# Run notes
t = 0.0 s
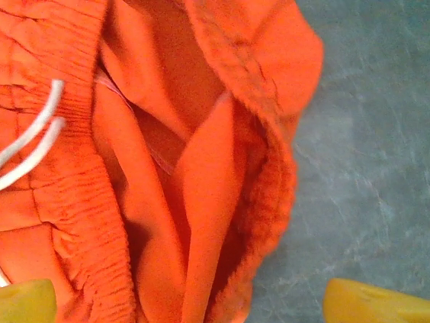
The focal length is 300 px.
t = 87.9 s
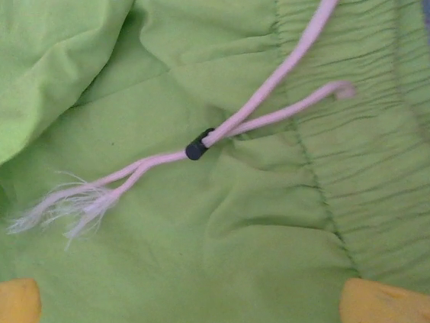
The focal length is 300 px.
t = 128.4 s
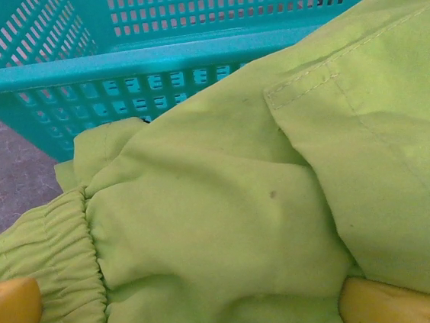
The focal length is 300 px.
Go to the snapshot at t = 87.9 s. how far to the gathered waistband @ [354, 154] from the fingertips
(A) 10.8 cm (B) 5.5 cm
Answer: (A) 10.8 cm
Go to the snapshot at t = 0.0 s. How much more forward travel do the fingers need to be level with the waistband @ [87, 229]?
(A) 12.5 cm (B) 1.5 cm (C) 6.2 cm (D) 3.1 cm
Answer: (C) 6.2 cm
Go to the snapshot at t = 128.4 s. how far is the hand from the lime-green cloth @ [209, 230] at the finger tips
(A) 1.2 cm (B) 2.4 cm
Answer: (B) 2.4 cm
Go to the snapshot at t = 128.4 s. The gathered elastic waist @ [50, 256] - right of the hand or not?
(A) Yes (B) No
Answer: (B) No
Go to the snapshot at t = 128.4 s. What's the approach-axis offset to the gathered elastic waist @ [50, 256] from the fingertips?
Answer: 0.7 cm.
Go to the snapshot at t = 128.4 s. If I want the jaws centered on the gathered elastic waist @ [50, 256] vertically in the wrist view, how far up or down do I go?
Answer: 0.9 cm up.
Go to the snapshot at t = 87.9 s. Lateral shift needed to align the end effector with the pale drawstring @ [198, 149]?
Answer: 0.4 cm right.
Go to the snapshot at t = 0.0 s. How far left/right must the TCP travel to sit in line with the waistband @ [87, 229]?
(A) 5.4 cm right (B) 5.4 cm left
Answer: (B) 5.4 cm left
